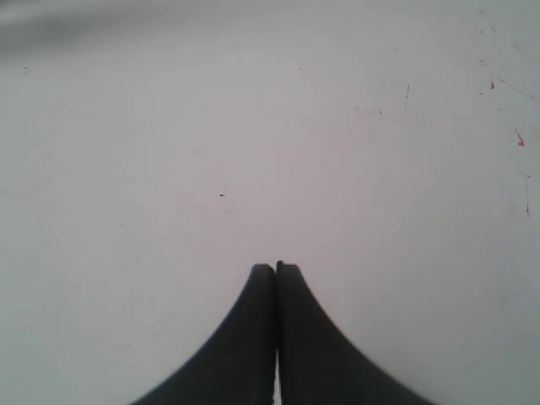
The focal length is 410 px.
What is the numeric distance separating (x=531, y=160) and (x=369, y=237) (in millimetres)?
143

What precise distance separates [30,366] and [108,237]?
0.296 feet

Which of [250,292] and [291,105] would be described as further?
[291,105]

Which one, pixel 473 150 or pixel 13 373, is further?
pixel 473 150

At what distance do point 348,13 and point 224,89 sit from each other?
18.1 centimetres

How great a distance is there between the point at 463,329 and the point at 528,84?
253 mm

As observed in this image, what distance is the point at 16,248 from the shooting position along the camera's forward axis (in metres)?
0.30

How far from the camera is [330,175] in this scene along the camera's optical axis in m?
0.32

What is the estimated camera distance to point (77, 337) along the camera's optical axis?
0.25 meters

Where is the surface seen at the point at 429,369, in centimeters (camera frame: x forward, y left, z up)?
(21.8, -8.4, -9.7)

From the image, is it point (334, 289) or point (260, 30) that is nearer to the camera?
point (334, 289)

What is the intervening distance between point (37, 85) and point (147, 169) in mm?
187

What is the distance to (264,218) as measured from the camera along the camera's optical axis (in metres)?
0.30

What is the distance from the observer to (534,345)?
22.1 centimetres

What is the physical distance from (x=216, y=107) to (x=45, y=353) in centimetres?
23.7

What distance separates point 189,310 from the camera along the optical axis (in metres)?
0.25

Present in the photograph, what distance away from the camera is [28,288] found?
0.28m

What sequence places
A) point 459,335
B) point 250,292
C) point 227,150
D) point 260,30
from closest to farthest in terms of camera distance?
1. point 250,292
2. point 459,335
3. point 227,150
4. point 260,30

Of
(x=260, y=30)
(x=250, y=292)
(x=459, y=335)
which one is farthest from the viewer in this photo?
(x=260, y=30)

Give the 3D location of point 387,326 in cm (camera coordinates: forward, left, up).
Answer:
(23.4, -6.7, -8.0)

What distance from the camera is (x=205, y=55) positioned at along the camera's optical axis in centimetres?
44.6

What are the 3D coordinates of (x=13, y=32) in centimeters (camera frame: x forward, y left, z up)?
(50.4, 30.7, 18.2)

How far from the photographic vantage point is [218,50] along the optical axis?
0.45m
